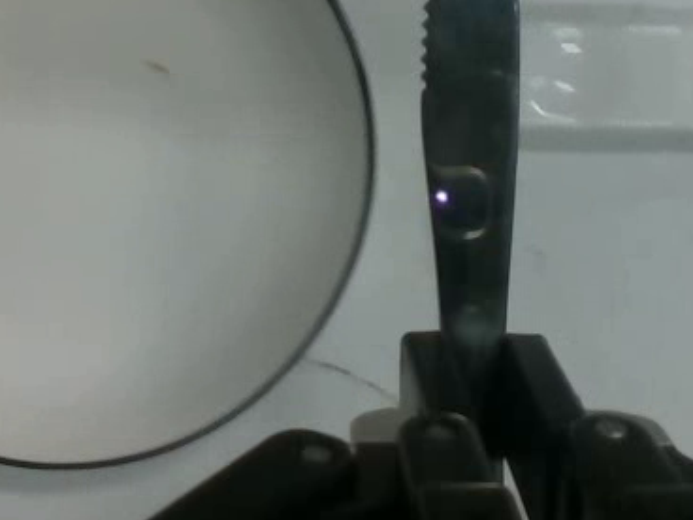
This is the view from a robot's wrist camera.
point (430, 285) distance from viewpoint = 343mm
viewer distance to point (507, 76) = 171mm
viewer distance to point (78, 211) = 342mm
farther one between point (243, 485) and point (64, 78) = Point (64, 78)
